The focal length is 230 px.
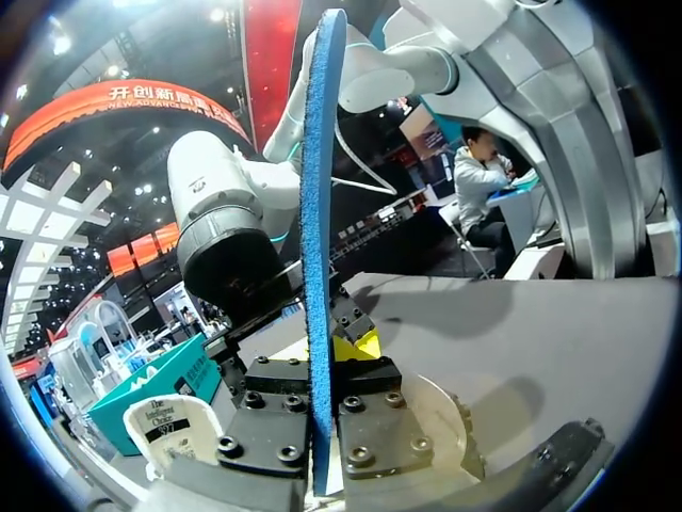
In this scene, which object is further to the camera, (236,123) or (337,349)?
(236,123)

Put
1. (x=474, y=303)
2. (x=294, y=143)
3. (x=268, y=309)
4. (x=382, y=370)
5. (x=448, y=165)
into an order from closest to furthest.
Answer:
1. (x=382, y=370)
2. (x=268, y=309)
3. (x=474, y=303)
4. (x=294, y=143)
5. (x=448, y=165)

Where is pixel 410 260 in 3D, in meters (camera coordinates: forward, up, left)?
(2.575, -0.064, -0.917)

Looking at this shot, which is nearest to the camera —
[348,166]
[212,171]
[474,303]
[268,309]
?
[268,309]

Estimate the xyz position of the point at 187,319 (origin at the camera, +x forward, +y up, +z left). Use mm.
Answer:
(4639, -1604, 3670)

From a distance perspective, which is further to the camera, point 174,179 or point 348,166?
point 348,166

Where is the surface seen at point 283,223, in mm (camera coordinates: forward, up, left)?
(339, 49, 76)

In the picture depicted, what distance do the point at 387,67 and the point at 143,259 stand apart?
6.67 metres

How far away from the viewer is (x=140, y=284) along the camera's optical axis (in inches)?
166.68

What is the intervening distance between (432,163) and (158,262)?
6.84m

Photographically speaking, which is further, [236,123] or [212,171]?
[236,123]

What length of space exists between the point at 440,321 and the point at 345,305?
219mm

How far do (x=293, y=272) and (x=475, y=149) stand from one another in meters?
1.31

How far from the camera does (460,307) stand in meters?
0.31

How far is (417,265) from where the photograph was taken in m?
2.60

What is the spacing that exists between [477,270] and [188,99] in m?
5.18

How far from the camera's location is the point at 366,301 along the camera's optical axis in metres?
0.60

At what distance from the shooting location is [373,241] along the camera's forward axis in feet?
8.21

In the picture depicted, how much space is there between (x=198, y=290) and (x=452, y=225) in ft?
5.54

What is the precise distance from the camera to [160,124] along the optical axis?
2.90 m

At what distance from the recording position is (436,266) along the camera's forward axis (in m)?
2.41

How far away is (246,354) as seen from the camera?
655mm

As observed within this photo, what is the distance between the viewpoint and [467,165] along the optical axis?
1087 mm
